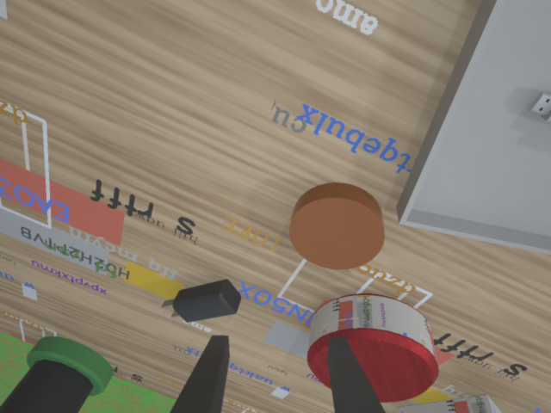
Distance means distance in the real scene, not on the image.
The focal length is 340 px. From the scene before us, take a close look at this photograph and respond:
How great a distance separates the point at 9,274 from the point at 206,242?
209 mm

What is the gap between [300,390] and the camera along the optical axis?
0.326 metres

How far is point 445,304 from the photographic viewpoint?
22.1 cm

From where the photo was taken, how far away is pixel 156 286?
27.1 centimetres

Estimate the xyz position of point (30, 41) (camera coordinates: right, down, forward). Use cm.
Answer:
(-12.3, -8.3, 16.9)

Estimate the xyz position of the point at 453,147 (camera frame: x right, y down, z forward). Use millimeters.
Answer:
(83, -27, 156)

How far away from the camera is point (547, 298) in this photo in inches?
7.95

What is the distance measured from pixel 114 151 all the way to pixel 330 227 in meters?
0.133

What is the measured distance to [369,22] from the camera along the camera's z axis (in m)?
0.136

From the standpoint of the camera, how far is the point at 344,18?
5.39 inches

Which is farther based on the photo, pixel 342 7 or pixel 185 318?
pixel 185 318

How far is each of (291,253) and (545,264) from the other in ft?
0.473

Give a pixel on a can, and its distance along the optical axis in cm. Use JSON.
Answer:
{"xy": [377, 343], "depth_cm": 20.2}

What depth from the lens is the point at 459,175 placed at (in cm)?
16.4

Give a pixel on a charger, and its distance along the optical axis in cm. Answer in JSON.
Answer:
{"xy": [205, 301], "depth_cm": 23.9}

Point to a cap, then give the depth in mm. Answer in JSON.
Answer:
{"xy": [337, 226], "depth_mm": 181}

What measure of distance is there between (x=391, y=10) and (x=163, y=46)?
102mm

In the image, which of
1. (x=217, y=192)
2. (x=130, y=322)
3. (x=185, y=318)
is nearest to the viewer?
(x=217, y=192)

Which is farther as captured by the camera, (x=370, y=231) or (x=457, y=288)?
(x=457, y=288)

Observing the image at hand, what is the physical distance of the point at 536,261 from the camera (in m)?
0.188
